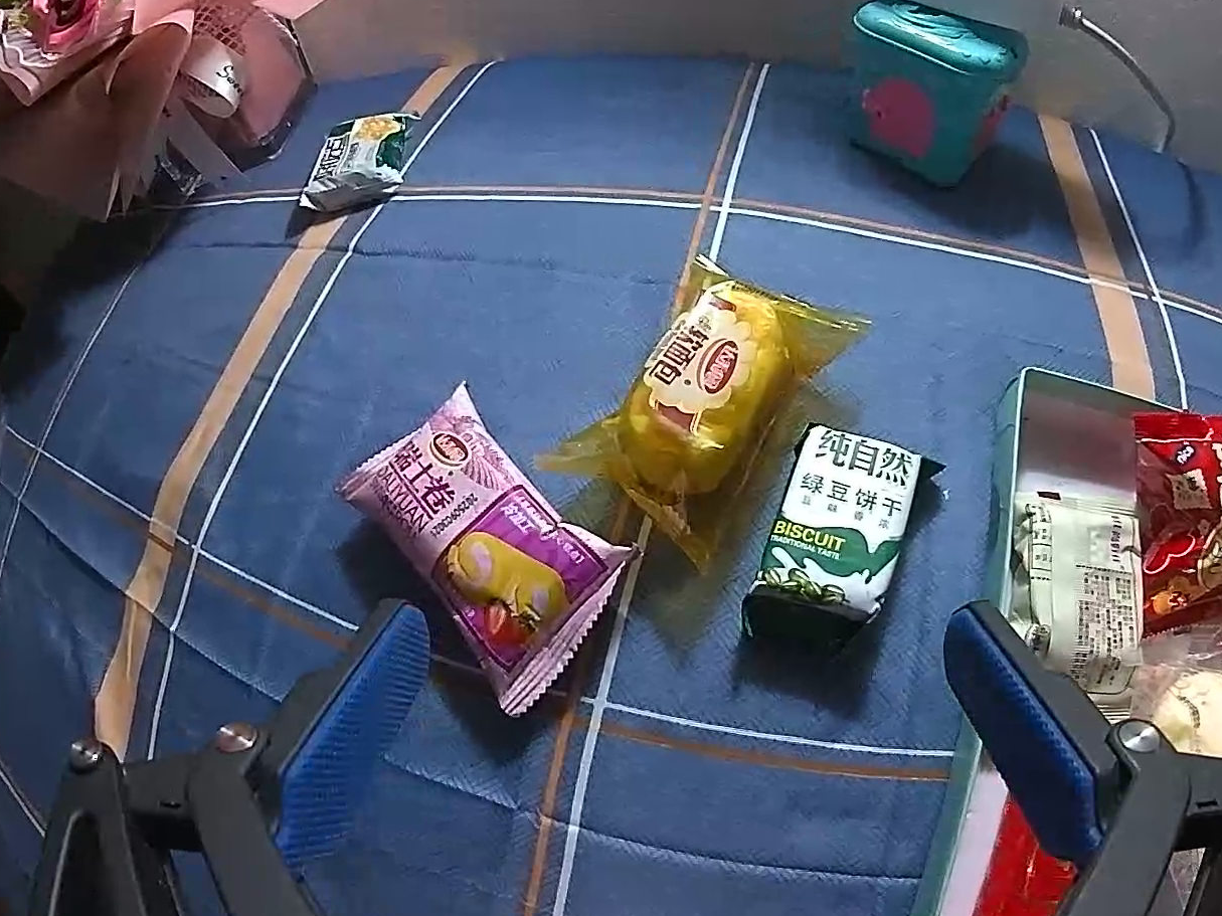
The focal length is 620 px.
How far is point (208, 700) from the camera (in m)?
0.185
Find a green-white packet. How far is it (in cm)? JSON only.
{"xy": [827, 566], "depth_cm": 18.1}
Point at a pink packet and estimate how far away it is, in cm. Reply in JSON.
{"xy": [520, 575], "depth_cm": 17.9}
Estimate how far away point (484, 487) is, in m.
0.192
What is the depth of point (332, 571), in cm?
21.3
